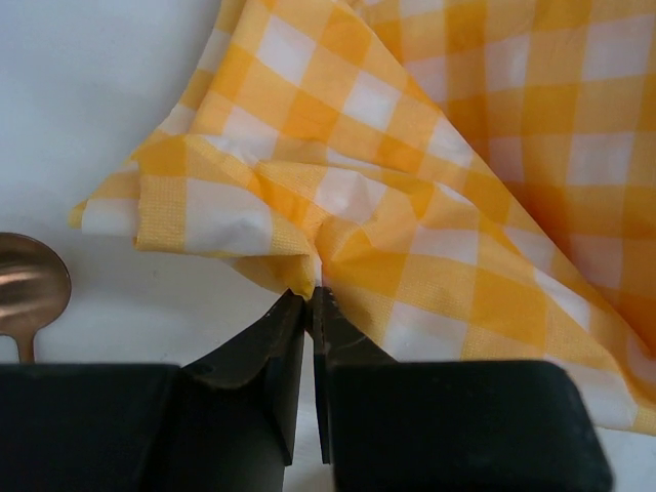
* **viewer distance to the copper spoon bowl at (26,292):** 179 millimeters
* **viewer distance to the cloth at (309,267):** 143 millimeters
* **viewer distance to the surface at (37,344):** 192 millimeters
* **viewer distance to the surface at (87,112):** 215 millimeters
